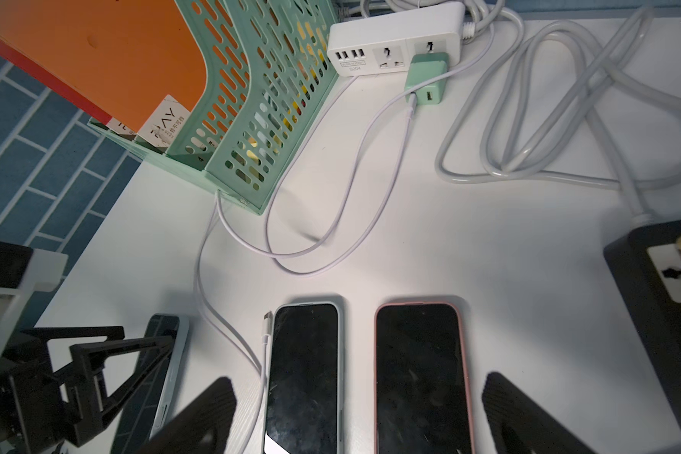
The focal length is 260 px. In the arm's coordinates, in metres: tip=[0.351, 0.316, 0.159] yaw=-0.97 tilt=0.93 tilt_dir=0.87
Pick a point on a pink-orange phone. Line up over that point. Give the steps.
Pink-orange phone: pixel (420, 377)
Where the gripper would land: (408, 371)
Offset right in the image: about 0.009 m
Offset up in the image: about -0.004 m
Image right, in the arm's axes = (cos(yaw), sin(yaw)) = (cos(-0.97), sin(-0.97)) = (0.565, -0.825)
Image up, in the arm's axes = (-sin(yaw), cos(yaw)) = (0.825, 0.565)
Move = offset right * image right + offset up * image up = 0.009 * (0.565, -0.825) + (-0.004) * (0.825, 0.565) = (0.002, -0.010) m
New position = tip + move = (0.351, 0.316) + (0.002, -0.010) = (0.353, 0.306) m
Distance to move = sqrt(0.002^2 + (-0.010)^2) = 0.010 m
Lined up before the move (within 0.02 m)? 0.010 < 0.02, so yes
